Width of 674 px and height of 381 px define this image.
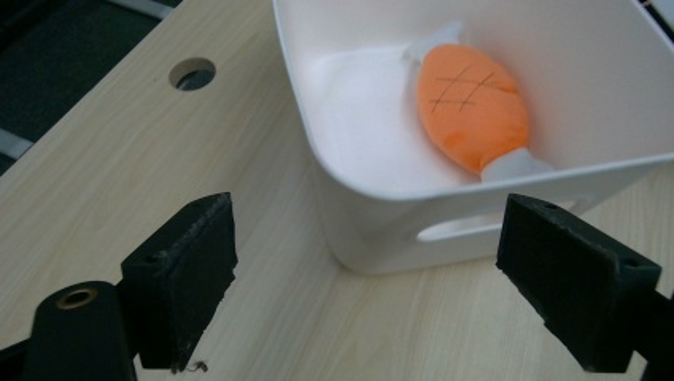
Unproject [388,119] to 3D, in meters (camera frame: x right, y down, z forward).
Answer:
(0.049, -0.067, 0.328)

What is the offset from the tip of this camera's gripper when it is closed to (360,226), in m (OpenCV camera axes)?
(0.002, 0.011, 0.062)

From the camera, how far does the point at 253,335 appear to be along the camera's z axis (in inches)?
9.72

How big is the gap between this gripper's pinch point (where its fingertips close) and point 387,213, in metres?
0.04

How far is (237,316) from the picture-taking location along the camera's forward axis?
253mm

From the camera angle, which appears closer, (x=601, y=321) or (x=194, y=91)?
(x=601, y=321)

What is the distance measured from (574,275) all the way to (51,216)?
36.5cm

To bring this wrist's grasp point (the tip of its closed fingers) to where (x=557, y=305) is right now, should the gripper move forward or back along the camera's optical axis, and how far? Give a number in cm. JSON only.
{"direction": "back", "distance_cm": 3.6}

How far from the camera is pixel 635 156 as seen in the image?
0.603 feet

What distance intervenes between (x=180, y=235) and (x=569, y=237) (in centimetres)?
8.3

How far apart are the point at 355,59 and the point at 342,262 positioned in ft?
0.72

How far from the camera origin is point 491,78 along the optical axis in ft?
0.90

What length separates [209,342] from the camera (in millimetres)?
245

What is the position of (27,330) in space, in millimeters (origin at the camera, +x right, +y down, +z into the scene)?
(-225, 102, 250)

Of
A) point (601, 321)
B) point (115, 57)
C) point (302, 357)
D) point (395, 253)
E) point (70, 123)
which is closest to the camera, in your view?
point (601, 321)

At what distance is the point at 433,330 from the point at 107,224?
0.27 metres

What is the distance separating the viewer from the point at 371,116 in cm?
33.0

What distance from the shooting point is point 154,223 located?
0.29 metres

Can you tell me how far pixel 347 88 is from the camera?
346mm

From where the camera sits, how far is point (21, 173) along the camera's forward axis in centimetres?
31.0

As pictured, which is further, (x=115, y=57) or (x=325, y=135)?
(x=115, y=57)

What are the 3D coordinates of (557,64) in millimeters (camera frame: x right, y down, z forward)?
(152, -88, 237)

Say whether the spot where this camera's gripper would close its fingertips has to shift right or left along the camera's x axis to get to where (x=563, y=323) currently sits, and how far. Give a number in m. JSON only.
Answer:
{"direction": "right", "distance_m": 0.041}

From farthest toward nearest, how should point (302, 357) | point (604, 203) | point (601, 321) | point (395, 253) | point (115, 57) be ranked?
point (115, 57)
point (604, 203)
point (302, 357)
point (395, 253)
point (601, 321)

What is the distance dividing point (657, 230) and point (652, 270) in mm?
301

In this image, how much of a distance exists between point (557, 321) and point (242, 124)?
0.31 m

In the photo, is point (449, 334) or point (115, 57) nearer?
point (449, 334)
